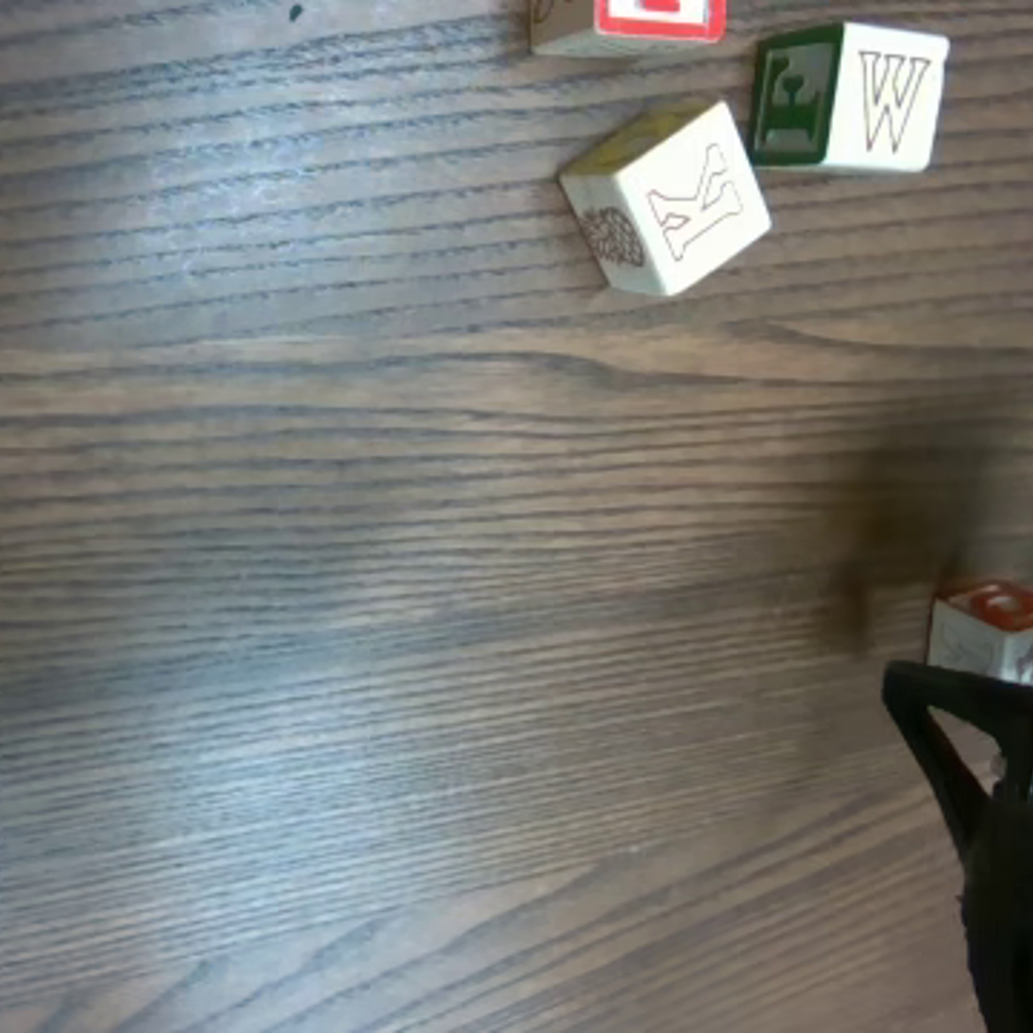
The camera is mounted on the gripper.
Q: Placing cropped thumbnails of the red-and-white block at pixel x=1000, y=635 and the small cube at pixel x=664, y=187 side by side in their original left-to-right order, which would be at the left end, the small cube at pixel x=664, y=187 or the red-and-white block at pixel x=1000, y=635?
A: the small cube
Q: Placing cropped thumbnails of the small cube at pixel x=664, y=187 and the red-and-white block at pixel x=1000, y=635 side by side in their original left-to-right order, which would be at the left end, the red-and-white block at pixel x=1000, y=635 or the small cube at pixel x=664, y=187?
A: the small cube
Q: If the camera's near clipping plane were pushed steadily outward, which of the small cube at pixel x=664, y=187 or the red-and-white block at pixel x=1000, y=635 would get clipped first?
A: the small cube
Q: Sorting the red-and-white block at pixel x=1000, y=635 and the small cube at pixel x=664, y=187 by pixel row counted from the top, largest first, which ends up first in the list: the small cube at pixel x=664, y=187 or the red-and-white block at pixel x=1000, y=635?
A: the red-and-white block
